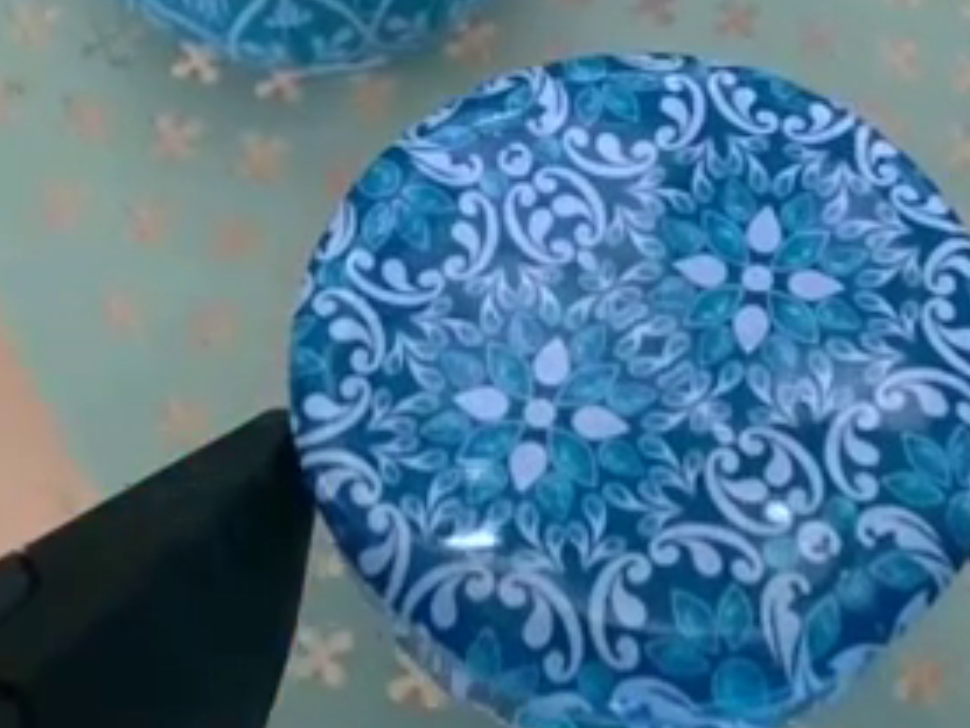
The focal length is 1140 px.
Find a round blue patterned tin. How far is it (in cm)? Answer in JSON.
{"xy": [656, 341], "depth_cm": 9.0}
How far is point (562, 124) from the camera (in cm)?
9.9
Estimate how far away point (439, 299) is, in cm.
9.2
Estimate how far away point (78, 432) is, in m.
0.133
